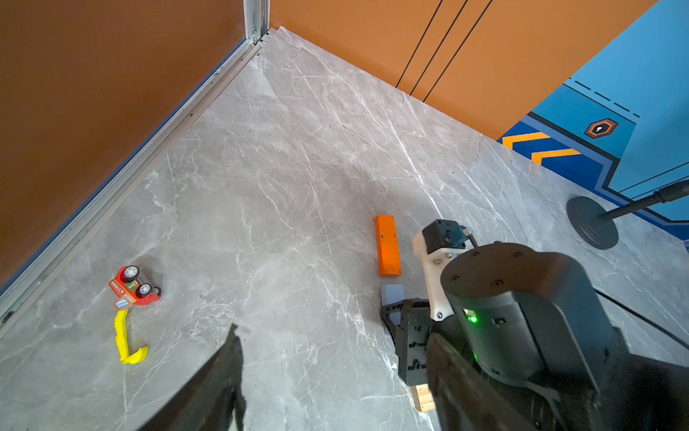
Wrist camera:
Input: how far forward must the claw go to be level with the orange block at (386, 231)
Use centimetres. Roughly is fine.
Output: 26cm.
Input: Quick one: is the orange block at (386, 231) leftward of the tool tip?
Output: Nope.
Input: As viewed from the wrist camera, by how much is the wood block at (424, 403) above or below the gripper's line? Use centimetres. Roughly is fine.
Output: Down 23cm.
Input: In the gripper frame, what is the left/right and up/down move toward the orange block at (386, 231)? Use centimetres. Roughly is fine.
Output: Right 8cm, then down 10cm.
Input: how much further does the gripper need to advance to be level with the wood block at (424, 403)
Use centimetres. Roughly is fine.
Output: 10cm.
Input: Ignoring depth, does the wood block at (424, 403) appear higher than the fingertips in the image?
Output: Nope.
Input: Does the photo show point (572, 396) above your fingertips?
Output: Nope.
